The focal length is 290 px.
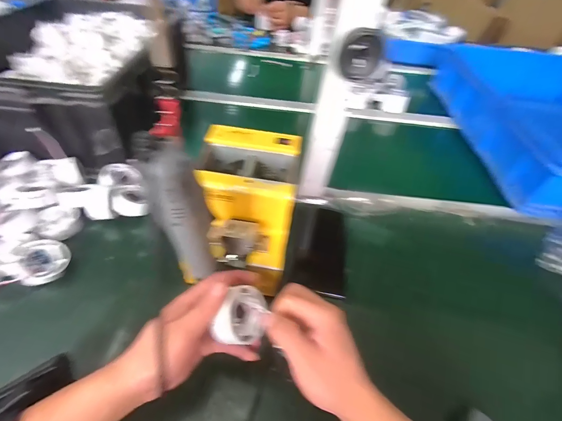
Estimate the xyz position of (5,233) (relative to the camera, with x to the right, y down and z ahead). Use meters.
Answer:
(-0.396, 0.032, 0.392)

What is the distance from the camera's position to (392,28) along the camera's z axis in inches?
40.91

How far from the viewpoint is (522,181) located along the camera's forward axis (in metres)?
0.550

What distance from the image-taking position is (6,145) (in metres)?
0.478

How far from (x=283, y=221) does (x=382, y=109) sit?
586 mm

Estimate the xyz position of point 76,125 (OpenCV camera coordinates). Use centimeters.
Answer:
(-32.3, -13.3, 43.7)

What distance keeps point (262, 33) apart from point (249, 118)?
0.376 metres

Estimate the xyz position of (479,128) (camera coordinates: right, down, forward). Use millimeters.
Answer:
(465, -194, 694)

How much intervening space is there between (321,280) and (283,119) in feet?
2.328

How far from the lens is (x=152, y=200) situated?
0.199 m

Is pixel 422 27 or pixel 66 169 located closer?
pixel 66 169

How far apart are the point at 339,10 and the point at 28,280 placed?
1.656ft

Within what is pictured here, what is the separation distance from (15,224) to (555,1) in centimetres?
286.1

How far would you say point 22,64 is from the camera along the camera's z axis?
54.5 centimetres

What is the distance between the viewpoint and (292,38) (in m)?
1.052

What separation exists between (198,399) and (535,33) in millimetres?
2792

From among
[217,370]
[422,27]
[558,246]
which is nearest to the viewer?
[217,370]

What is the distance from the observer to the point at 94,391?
23.0cm

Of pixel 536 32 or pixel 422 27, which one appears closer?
pixel 422 27

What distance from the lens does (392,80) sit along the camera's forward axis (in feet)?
2.811

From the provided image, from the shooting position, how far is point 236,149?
383mm

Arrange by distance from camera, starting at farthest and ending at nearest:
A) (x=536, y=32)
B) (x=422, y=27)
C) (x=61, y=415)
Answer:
(x=536, y=32) > (x=422, y=27) > (x=61, y=415)

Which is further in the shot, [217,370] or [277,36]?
[277,36]
